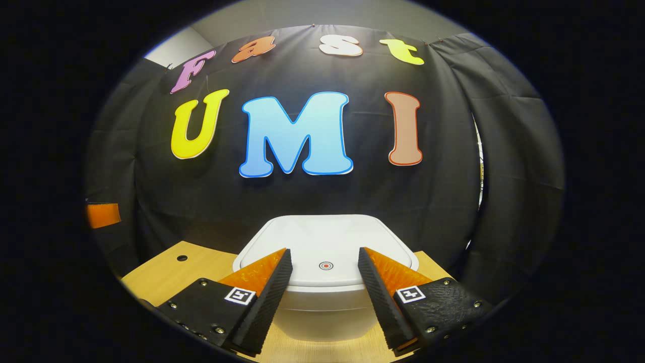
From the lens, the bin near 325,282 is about 5 inches away.
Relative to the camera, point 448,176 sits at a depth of 18 inches.
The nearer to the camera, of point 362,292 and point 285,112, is point 362,292.
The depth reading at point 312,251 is 7 inches.
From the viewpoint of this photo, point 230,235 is 19 inches away.
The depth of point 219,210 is 18 inches.
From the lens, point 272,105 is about 17 inches away.
